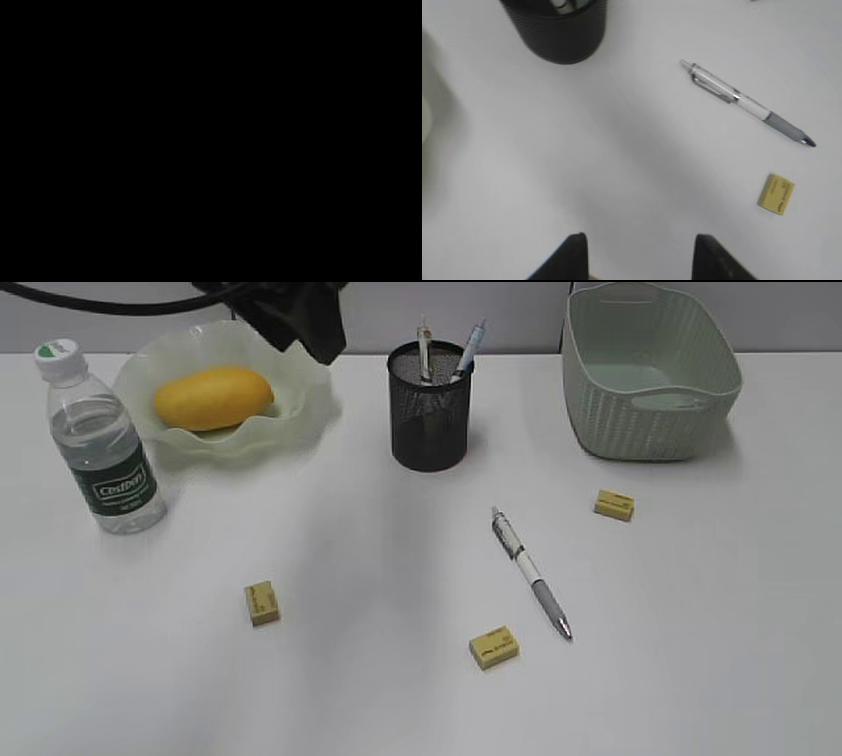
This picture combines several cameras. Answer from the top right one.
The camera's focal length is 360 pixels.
Is the gap between the fingertips and the loose pen located at (749,107) smaller than 50 cm? Answer in JSON.
Answer:
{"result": true}
